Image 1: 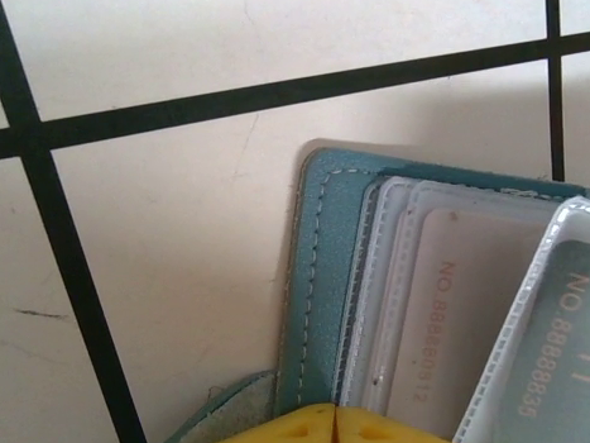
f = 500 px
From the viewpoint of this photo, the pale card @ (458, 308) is 8.9 cm away.
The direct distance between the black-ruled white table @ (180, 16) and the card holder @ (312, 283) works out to 4.7 cm.
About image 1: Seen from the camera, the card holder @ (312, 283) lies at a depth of 8.8 cm.
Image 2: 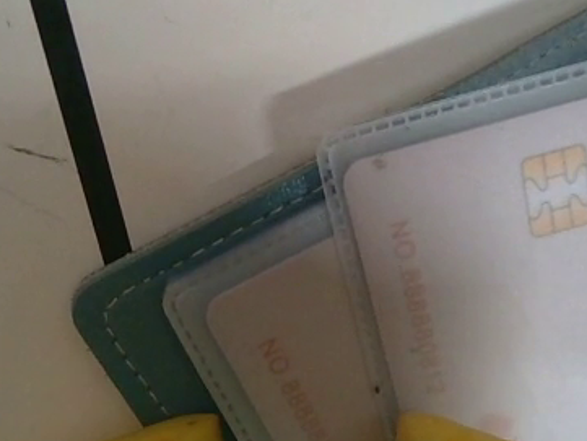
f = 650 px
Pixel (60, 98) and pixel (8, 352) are 3.4 cm apart.
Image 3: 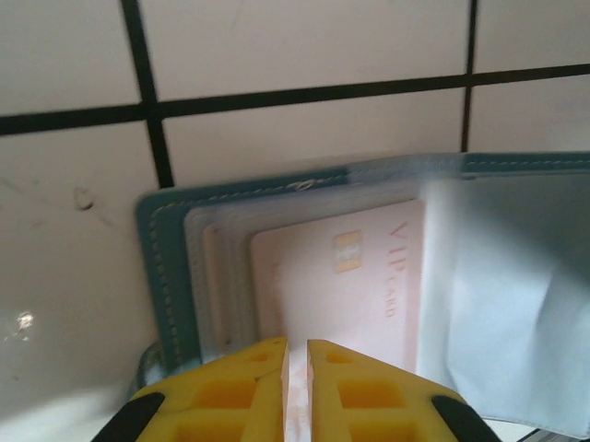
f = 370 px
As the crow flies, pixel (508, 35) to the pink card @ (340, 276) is 10.0 cm.
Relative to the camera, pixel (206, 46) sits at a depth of 8.4 cm.
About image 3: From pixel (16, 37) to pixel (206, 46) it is 3.6 cm.
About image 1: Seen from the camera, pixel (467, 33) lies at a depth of 9.5 cm.
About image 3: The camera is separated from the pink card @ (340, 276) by 10.0 cm.
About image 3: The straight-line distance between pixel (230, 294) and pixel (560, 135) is 14.7 cm.
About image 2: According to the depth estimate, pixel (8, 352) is 8.5 cm from the camera.
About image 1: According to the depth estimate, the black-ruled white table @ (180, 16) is 7.7 cm from the camera.
